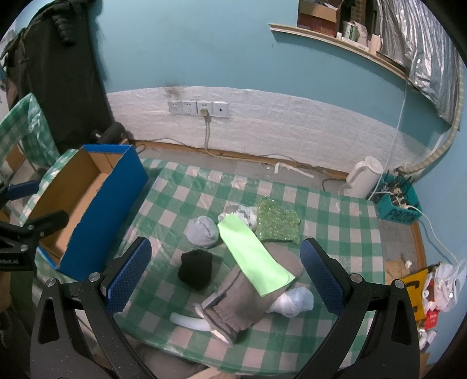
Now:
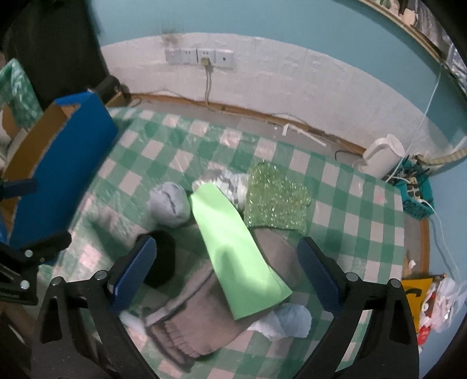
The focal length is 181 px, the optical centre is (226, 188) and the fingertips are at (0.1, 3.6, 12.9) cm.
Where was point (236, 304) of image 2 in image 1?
[260, 287]
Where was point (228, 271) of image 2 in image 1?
[251, 269]
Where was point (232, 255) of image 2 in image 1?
[252, 259]
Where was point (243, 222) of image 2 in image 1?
[257, 237]
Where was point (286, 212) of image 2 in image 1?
[284, 229]
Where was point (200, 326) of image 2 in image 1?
[238, 305]
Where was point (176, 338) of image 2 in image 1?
[223, 316]
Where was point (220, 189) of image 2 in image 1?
[239, 218]
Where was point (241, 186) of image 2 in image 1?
[252, 215]
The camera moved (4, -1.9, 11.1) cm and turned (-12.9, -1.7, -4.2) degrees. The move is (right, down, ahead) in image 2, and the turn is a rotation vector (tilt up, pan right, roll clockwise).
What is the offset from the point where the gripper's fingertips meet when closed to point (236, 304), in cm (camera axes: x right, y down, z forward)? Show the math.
In image 1: (260, 287)
Lens distortion: large, but it mostly cancels out here
With the camera's turn undone = (260, 287) rotated by (12.9, 1.7, 4.2) degrees = (257, 242)
Shift in y = 242 - 304 = -62 px
Pixels from centre = 242 - 188 = 54 px
Depth = (focal length * move down - pixels from centre * move ahead) / shift = (181 * (-1.9) - 54 * 11.1) / (-62) = (-343.9 - 599.4) / (-62) = -943.3 / (-62) = 15.2 cm
Right of the camera ≈ 1.0 cm
Down from the camera ≈ 11.5 cm
Offset = (right, down, depth) - fingertips = (1.0, 11.5, 15.2) - (0.1, 3.6, 12.9) = (0.9, 7.9, 2.3) cm
Between the fingers? no
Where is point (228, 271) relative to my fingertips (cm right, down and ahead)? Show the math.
In image 1: (251, 269)
Lens distortion: too large to triangulate
Depth ≈ 18.0 cm
Right of the camera ≈ 0.3 cm
Down from the camera ≈ 8.9 cm
Offset = (right, down, depth) - fingertips = (0.3, 8.9, 18.0) - (0.1, 3.6, 12.9) = (0.2, 5.3, 5.1) cm
Between the fingers? no
